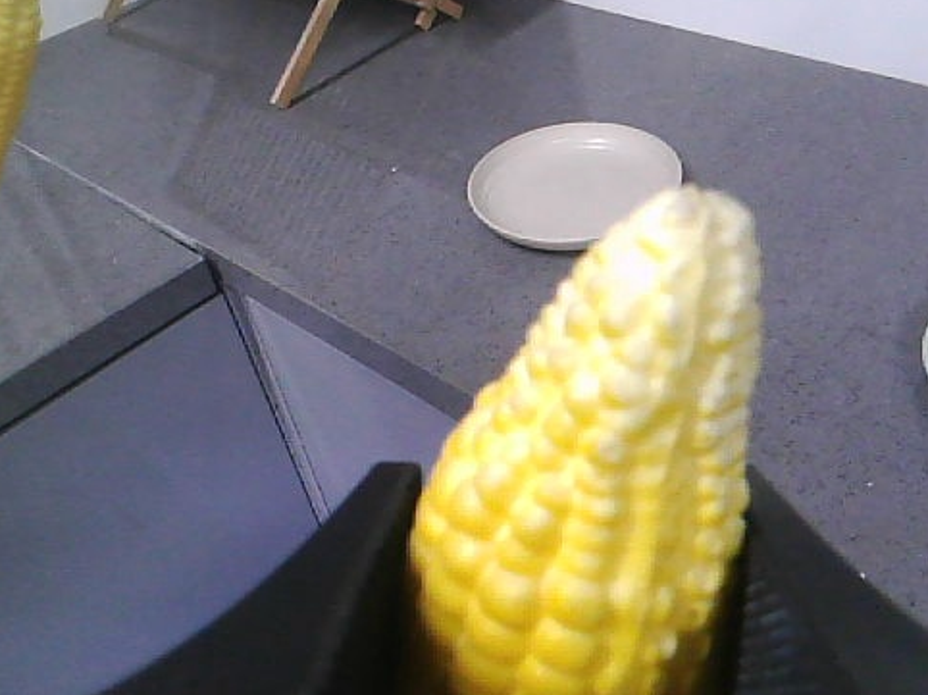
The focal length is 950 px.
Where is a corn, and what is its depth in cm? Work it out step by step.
Pixel: (574, 541)
Edges: (432, 474), (744, 510)
Apparent size = sqrt((744 - 432)^2 + (510 - 474)^2) = 314 px
Actual size ≈ 3.4 cm
Depth = focal length * actual size / apparent size = 950 * 3.4 / 314 = 10.3 cm
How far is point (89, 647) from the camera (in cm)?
96.9
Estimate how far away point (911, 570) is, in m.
0.57
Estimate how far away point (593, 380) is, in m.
0.09
